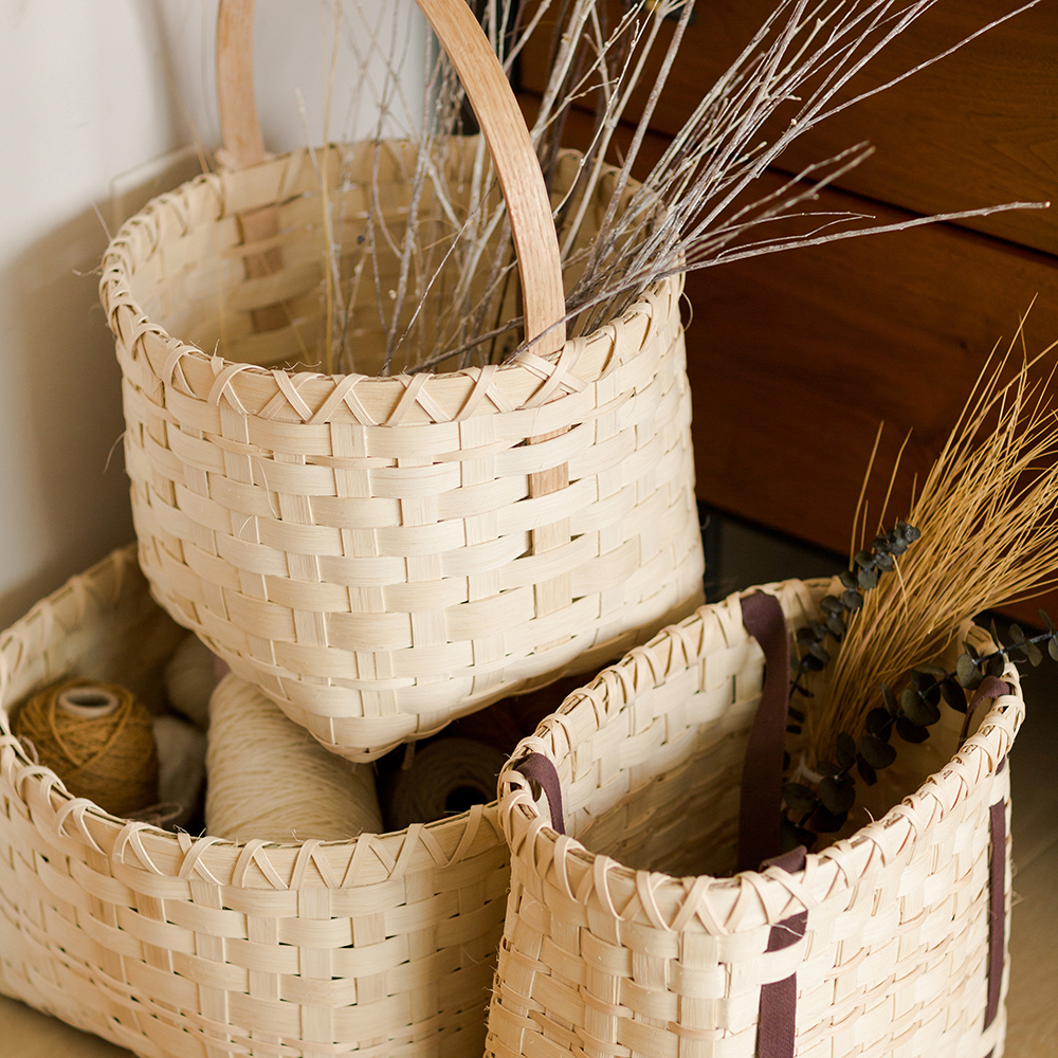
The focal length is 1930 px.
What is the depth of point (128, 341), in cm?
104.2
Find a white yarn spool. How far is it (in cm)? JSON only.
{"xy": [279, 776], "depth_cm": 114.3}
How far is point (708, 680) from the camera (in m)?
1.100
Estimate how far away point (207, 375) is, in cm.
100.2
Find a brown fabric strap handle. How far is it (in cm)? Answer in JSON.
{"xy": [765, 735], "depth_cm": 110.4}
